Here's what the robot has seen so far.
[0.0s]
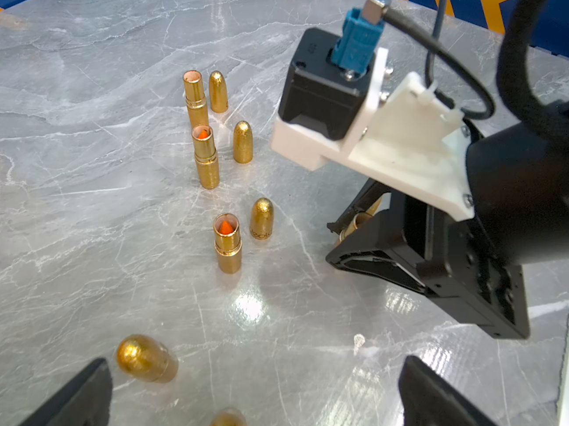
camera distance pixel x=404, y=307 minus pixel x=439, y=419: 15.0 centimeters
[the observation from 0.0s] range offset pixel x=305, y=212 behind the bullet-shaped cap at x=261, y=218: 3.9 centimeters
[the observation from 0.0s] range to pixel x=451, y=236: 13.8 centimeters
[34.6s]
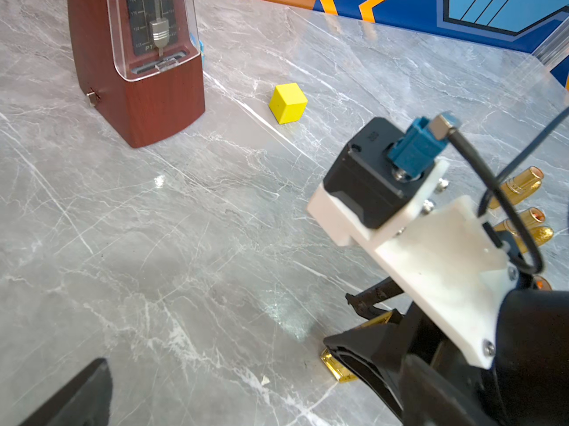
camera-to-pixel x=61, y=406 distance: 6.8 centimeters
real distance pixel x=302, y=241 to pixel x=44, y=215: 21.4 centimeters
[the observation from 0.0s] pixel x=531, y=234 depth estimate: 13.3 centimeters
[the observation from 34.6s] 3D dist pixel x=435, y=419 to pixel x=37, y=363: 21.7 centimeters
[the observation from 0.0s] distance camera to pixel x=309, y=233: 25.4 centimeters
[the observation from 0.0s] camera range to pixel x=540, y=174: 12.5 centimeters
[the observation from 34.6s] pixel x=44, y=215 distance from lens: 21.4 centimeters
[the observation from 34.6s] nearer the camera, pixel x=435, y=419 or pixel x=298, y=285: pixel x=435, y=419
